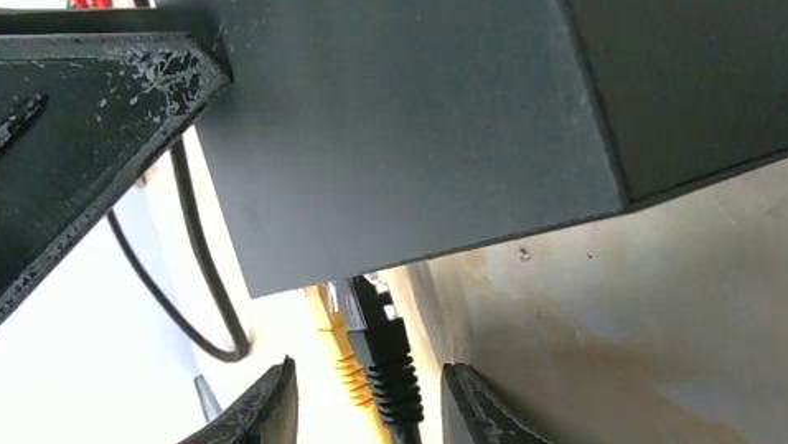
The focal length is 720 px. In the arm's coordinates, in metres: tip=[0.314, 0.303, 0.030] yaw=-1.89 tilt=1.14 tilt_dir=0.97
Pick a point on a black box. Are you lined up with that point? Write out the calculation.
Black box: pixel (521, 50)
Where the gripper would land, going straight down: (374, 375)
Gap right in the image: about 0.053 m
Gap up in the image: about 0.085 m
Image right, in the arm's axes = (cos(yaw), sin(yaw)) = (cos(-1.89), sin(-1.89)) = (-0.314, -0.949)
Image up, in the arm's axes = (-sin(yaw), cos(yaw)) = (0.949, -0.314)
Move = gap right * image right + gap up * image up = 0.053 * (-0.314, -0.949) + 0.085 * (0.949, -0.314) = (0.064, -0.077) m
New position = tip + move = (0.314, 0.303) + (0.064, -0.077) = (0.378, 0.226) m
Distance to move = sqrt(0.064^2 + (-0.077)^2) = 0.100 m
Lined up (within 0.02 m)? 0.100 >= 0.02, so no
